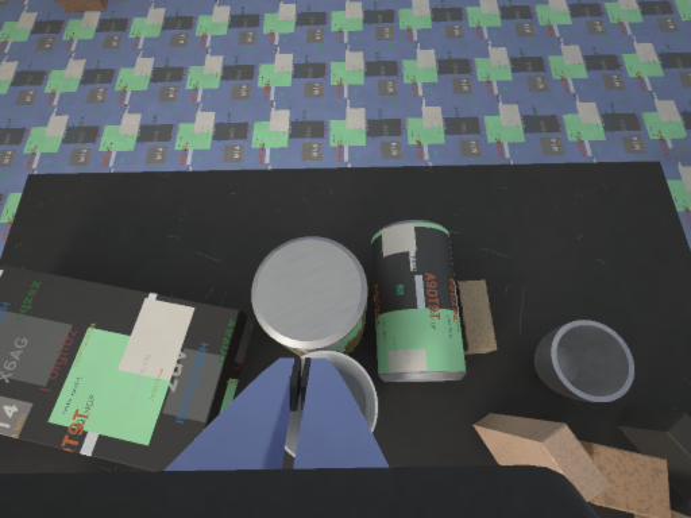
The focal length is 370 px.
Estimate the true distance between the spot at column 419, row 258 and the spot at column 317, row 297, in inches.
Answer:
3.7
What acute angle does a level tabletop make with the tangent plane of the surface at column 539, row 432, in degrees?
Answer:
90
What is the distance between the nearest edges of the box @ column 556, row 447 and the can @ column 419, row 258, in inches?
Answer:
1.5
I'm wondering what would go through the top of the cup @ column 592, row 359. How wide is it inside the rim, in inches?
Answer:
2.0
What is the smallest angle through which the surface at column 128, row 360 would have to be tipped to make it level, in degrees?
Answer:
0
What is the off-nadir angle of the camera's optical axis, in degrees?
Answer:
20
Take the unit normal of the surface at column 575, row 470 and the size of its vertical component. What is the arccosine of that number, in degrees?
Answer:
0
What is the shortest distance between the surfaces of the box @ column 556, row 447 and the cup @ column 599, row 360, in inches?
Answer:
1.7
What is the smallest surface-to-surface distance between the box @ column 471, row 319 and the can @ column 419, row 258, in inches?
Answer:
0.2
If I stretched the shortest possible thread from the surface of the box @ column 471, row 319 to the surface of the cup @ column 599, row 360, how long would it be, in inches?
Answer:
1.3
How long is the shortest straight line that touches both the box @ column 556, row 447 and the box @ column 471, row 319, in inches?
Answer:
1.9
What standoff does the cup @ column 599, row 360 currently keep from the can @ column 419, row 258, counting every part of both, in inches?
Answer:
2.3
